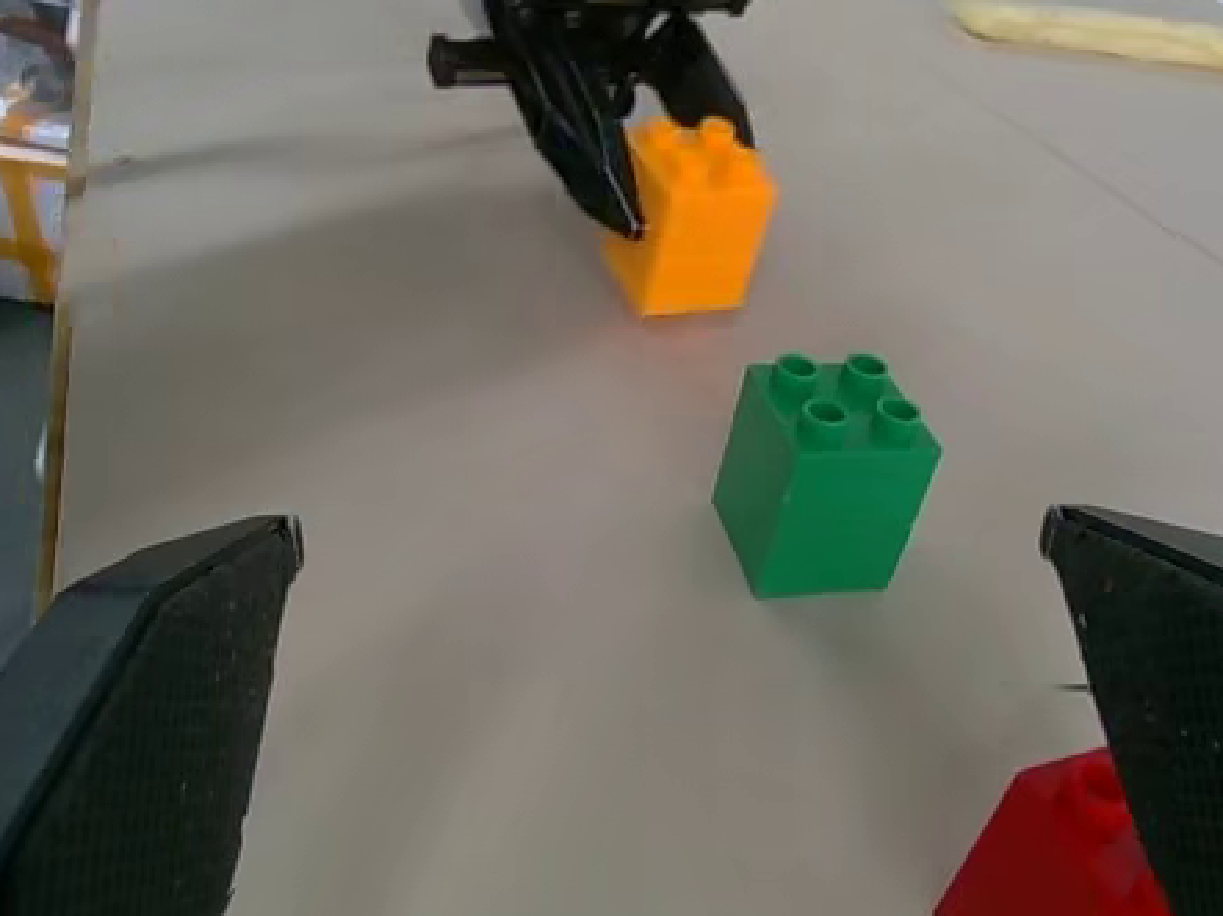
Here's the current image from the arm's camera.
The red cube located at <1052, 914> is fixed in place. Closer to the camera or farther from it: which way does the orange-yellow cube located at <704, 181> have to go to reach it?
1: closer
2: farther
1
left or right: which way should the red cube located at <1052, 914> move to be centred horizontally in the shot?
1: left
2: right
1
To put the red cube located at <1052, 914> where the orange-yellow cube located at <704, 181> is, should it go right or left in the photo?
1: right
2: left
2
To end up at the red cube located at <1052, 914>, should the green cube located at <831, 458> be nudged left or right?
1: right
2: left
1
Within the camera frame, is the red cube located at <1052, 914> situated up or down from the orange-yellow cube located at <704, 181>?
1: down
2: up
1
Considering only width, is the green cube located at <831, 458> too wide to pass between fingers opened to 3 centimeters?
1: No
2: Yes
2
